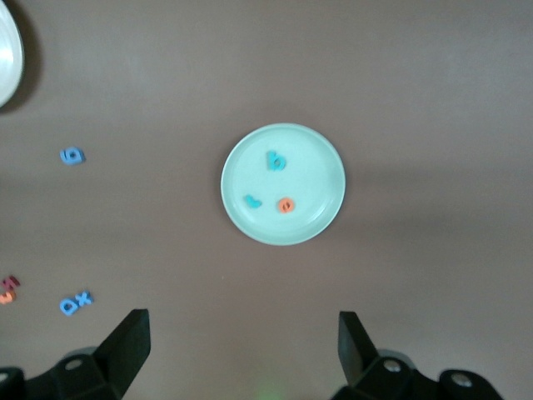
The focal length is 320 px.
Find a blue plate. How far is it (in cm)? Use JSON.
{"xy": [284, 179], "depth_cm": 53.3}
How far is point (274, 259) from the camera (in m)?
0.58
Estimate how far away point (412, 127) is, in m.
0.51
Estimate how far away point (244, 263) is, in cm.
58.1
